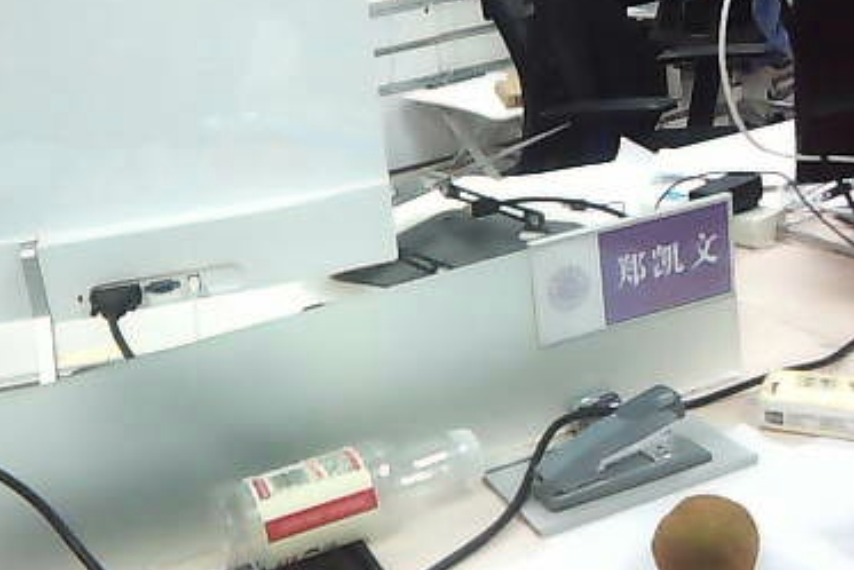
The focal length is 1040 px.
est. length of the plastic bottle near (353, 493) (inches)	8
